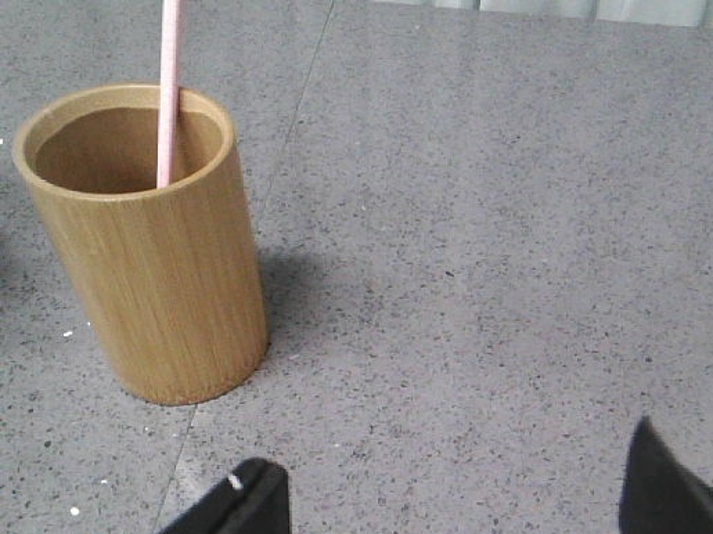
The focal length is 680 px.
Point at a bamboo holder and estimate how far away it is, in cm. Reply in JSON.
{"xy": [161, 266], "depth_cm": 27.3}
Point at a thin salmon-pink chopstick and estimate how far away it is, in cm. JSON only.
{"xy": [170, 38], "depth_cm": 28.4}
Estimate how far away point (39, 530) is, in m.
0.298
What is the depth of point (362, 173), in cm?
48.0
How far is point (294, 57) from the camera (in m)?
0.582
